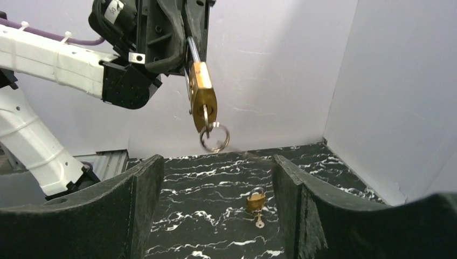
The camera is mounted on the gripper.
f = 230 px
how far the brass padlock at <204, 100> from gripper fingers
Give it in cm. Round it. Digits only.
5

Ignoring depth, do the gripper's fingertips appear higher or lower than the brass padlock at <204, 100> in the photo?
lower

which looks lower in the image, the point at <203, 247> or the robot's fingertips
the point at <203, 247>

